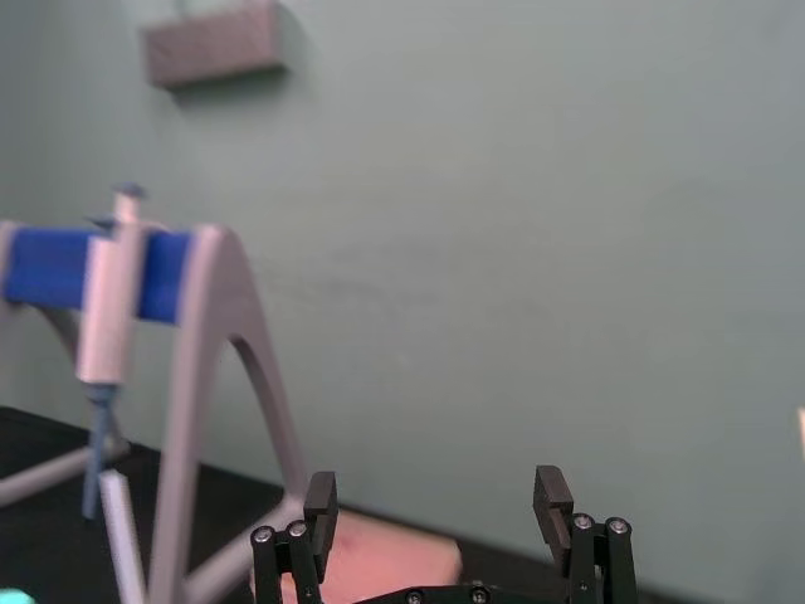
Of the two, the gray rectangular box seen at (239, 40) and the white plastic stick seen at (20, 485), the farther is the gray rectangular box.
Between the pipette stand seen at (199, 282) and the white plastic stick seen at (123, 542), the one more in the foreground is the white plastic stick.
